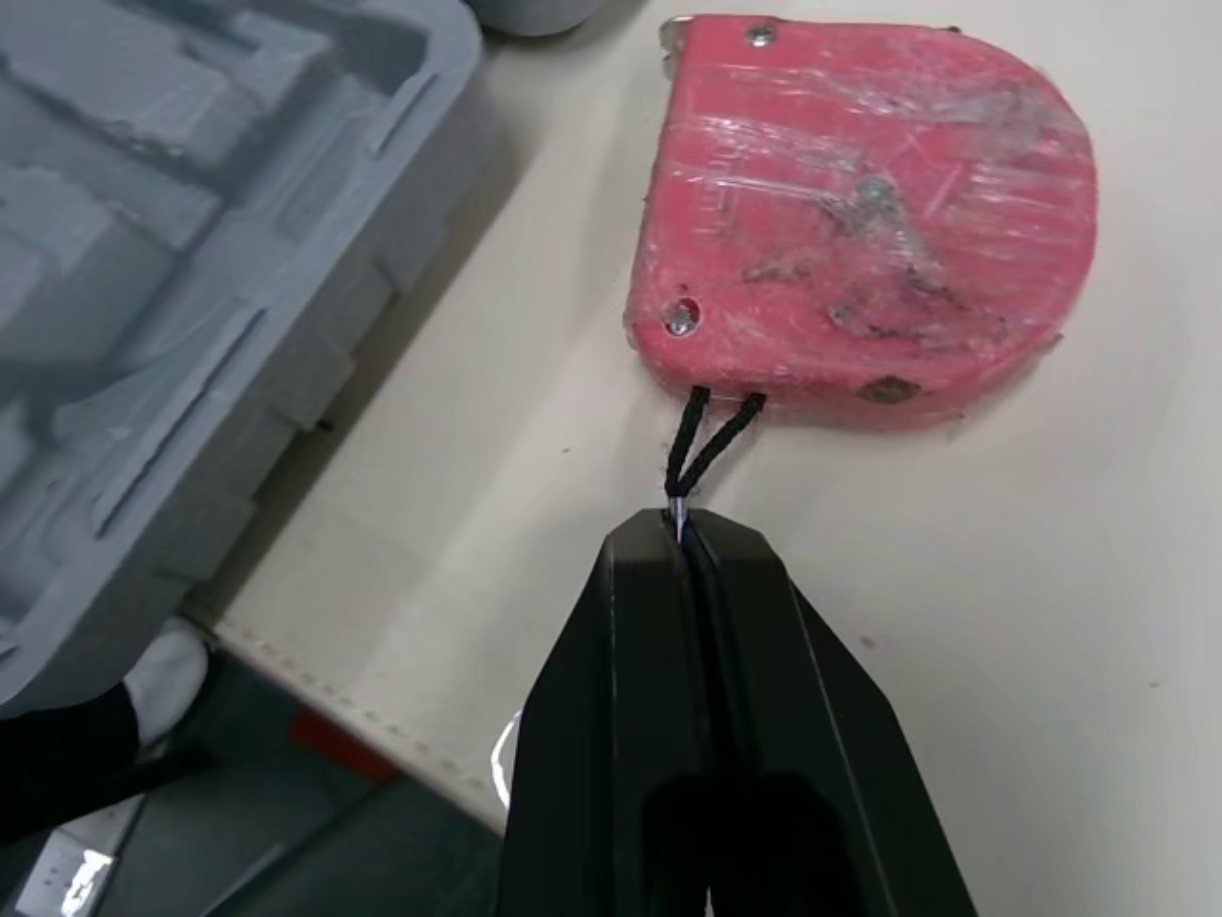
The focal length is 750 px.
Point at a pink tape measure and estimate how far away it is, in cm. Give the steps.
Position in the image: (867, 211)
Edges: (648, 193), (1093, 254)
Span in the image = √((1093 − 648)² + (254 − 193)²) = 449 px
Actual span ≈ 5.7 cm
Depth = focal length × actual span ÷ span in the image = 750 × 5.7 ÷ 449 = 9.5 cm
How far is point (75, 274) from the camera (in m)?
0.111
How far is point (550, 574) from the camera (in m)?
0.100
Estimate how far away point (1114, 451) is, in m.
0.094
